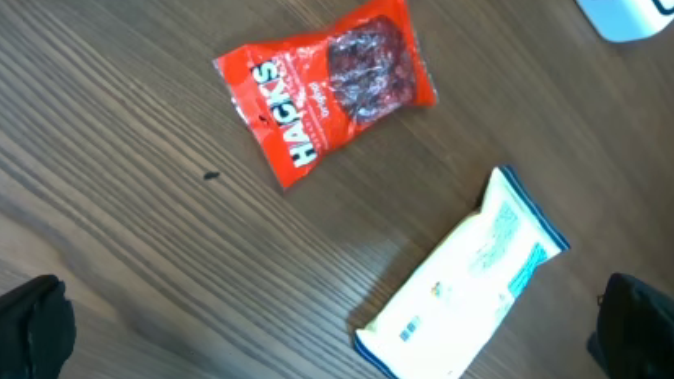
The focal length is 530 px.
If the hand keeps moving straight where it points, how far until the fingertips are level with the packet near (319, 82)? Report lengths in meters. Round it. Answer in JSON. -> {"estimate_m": 0.31}
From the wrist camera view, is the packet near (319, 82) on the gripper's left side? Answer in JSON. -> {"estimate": true}
